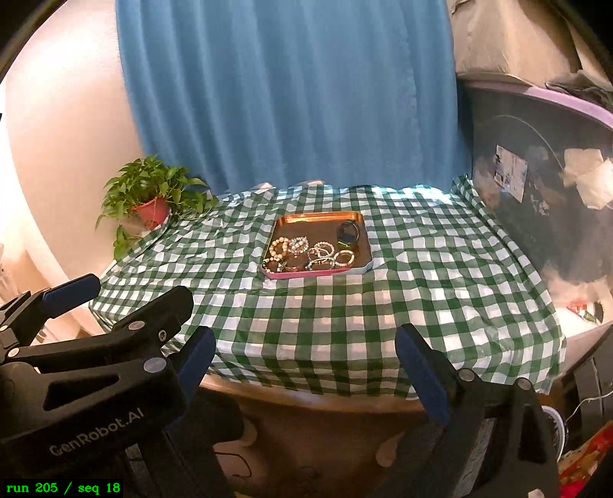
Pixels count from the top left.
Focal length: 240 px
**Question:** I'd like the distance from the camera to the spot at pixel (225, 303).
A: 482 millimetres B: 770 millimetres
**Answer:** A: 482 millimetres

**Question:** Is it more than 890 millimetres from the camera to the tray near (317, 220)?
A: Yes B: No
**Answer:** B: No

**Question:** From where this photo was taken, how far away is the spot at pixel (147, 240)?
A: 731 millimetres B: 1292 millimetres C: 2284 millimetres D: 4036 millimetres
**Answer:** A: 731 millimetres

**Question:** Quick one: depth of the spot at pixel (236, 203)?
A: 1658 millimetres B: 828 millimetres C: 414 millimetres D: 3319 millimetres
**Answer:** B: 828 millimetres

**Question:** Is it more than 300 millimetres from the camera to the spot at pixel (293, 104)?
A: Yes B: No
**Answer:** A: Yes

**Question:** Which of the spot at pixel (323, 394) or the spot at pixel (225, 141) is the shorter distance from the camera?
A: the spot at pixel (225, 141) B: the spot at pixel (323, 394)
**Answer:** B: the spot at pixel (323, 394)

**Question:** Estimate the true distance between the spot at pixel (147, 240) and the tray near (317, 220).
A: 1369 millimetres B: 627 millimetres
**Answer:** B: 627 millimetres

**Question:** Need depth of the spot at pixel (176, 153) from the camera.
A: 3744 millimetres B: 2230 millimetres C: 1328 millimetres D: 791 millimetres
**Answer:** D: 791 millimetres

